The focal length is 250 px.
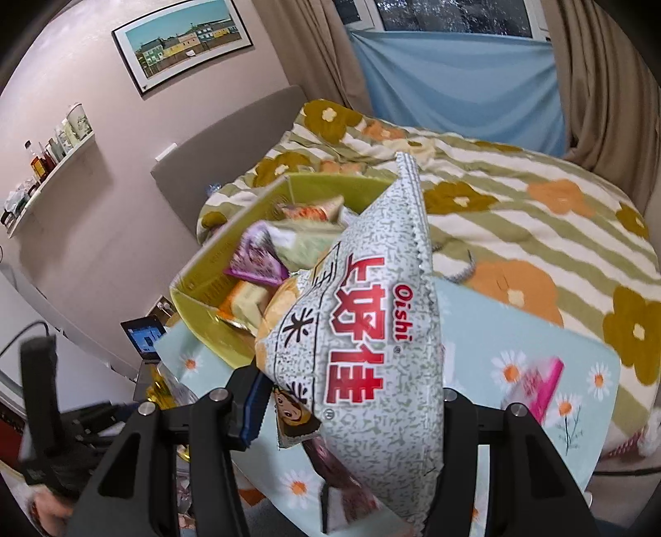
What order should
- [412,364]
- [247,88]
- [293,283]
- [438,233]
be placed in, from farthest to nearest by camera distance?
[247,88] > [438,233] > [293,283] > [412,364]

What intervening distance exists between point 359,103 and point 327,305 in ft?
5.12

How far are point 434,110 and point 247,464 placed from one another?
1682 millimetres

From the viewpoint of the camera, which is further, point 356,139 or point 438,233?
point 356,139

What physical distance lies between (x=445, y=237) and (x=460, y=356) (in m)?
0.43

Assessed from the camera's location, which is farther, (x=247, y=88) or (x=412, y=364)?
(x=247, y=88)

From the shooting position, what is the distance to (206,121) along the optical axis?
3.407 ft

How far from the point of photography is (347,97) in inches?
46.74

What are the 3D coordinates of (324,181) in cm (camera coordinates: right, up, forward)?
(-1.1, 16.9, 40.5)

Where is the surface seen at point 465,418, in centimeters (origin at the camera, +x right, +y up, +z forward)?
(4.2, -4.3, 6.2)

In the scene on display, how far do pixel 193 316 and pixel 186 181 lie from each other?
3.411 ft

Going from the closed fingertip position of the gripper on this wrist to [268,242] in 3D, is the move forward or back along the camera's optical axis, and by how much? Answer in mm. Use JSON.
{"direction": "forward", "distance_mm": 197}

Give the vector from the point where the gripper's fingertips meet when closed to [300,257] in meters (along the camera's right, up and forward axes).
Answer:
(-0.034, 0.062, 0.140)

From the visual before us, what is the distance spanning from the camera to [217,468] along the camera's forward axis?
47mm

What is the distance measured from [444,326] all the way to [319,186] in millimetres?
302

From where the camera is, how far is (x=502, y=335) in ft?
0.88

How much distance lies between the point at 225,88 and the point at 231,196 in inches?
30.06

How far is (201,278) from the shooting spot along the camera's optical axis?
0.37 meters

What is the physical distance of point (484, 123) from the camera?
101.0 cm

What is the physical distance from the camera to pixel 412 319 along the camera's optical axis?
0.07 metres

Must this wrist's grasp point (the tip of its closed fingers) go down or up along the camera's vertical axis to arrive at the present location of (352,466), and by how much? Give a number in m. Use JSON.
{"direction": "down", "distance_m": 0.017}

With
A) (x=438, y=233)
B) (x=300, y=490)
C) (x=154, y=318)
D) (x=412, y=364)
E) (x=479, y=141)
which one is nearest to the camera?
(x=412, y=364)

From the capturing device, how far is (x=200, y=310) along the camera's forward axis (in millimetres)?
364

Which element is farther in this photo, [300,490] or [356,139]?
[356,139]

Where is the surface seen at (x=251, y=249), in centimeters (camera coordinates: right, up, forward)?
(-11.2, 4.5, 34.6)

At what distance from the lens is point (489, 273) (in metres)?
0.51

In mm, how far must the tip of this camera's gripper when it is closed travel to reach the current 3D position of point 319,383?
65
